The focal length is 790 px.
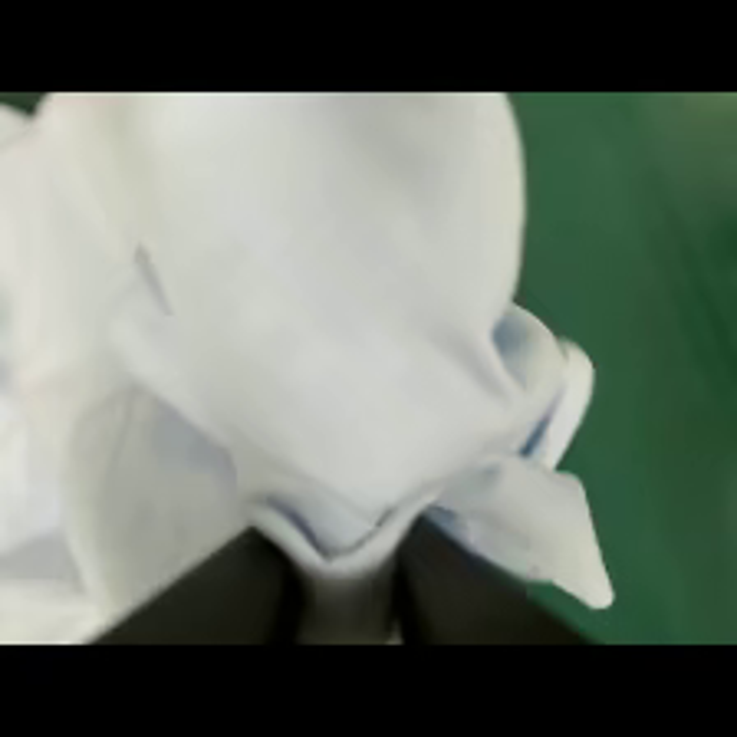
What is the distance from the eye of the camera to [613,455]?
41.0 cm

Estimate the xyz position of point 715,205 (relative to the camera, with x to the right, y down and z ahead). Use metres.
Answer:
(0.190, -0.090, 0.404)

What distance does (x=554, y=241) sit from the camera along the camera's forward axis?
0.40 metres

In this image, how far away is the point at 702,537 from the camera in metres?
0.42

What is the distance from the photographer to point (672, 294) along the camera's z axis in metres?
0.41

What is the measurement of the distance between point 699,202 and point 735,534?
17.8 centimetres

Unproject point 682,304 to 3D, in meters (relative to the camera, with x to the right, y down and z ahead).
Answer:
(0.175, -0.040, 0.407)

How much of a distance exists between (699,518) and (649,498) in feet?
0.10

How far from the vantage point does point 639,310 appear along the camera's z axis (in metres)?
0.41

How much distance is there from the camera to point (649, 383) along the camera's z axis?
0.41 meters

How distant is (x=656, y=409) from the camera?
1.348 ft

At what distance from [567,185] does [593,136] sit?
0.090ft

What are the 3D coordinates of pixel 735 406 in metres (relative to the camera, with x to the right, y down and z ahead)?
(0.207, 0.013, 0.417)

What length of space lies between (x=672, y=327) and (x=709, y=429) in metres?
0.06

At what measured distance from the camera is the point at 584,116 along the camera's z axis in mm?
391

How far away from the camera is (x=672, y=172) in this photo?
0.40 meters

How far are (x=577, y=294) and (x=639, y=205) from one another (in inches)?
2.16

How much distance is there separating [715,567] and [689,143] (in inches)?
8.80
